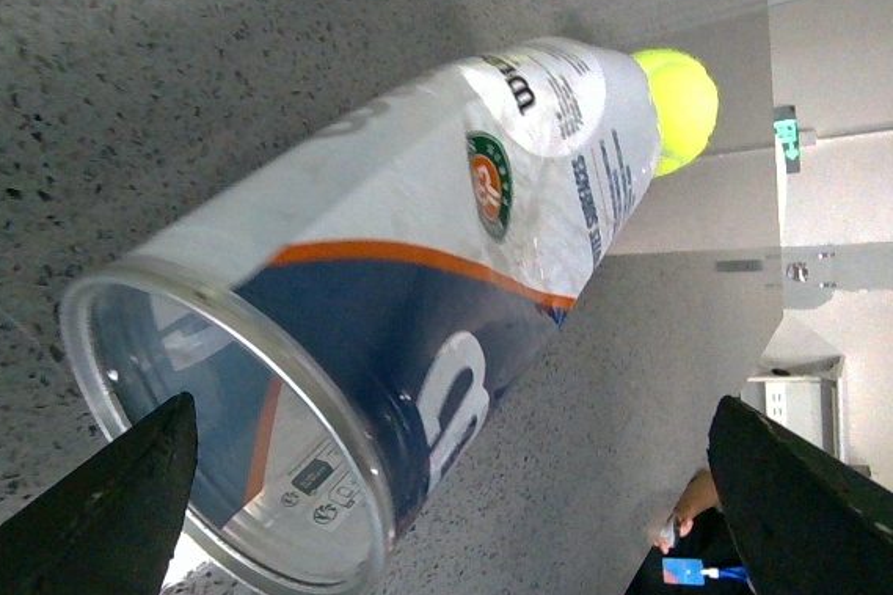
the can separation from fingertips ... 1.0 inches
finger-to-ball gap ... 10.9 inches
